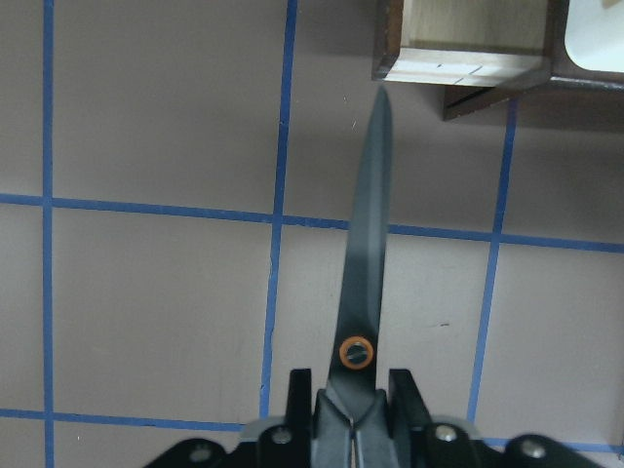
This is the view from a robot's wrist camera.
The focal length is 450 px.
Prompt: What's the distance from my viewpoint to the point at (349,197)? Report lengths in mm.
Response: 481

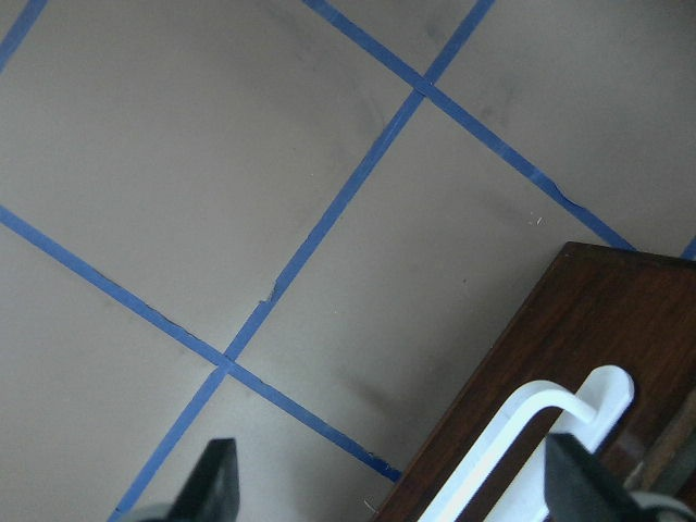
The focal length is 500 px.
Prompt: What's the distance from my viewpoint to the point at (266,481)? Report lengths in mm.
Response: 381

